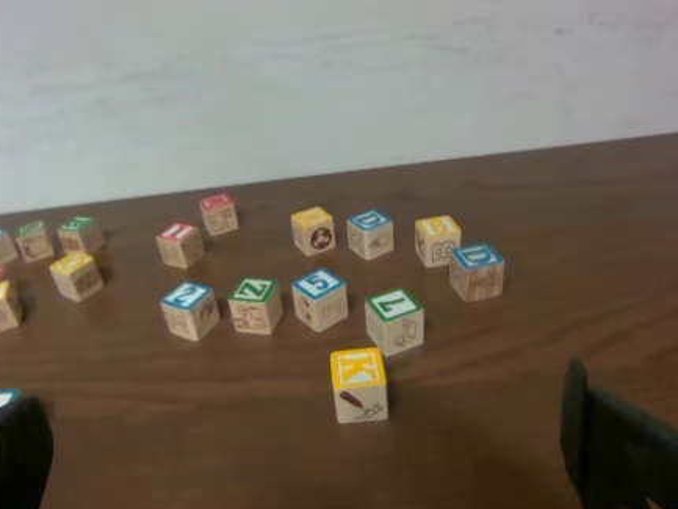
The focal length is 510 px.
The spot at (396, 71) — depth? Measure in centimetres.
approx. 56.9 cm
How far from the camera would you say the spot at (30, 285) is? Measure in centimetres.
approx. 46.1 cm
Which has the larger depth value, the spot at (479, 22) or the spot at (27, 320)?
the spot at (479, 22)
